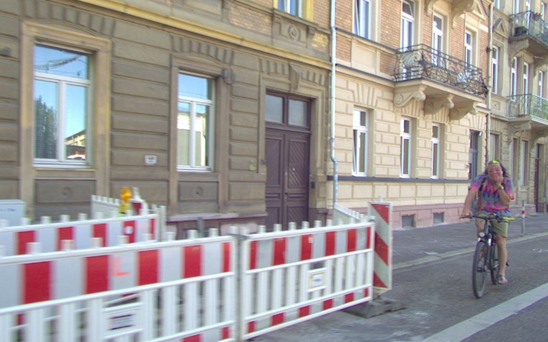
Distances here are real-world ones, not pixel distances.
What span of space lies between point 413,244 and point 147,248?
236 inches

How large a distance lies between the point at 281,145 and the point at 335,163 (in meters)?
1.55

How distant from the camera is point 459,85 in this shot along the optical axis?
14.6 metres

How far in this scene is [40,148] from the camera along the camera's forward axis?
7403 mm

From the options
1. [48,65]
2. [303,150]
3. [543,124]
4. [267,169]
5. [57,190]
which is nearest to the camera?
[57,190]

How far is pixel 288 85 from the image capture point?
34.8 feet

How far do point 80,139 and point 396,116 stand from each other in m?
9.28

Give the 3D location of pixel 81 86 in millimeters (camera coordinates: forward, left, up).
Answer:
(7842, 3409, 1441)

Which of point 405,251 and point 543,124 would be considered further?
point 543,124

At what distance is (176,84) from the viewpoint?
8.87 m

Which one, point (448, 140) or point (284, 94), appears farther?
point (448, 140)

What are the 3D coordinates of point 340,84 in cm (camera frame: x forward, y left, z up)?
(1196, -169, 214)

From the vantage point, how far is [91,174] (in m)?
7.25

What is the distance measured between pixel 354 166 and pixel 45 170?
27.4 ft

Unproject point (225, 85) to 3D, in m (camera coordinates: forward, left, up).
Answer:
(9.22, 0.98, 1.66)

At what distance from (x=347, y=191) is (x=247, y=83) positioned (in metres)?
4.19

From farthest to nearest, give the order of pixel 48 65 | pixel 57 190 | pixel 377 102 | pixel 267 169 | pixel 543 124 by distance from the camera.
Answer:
1. pixel 543 124
2. pixel 377 102
3. pixel 267 169
4. pixel 48 65
5. pixel 57 190

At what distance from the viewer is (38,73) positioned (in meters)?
6.84

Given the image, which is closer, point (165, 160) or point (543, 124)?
point (165, 160)

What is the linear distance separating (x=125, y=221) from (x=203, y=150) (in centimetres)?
487

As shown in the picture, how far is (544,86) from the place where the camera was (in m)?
24.5

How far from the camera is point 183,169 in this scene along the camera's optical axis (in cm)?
876

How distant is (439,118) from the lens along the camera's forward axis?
16031 mm
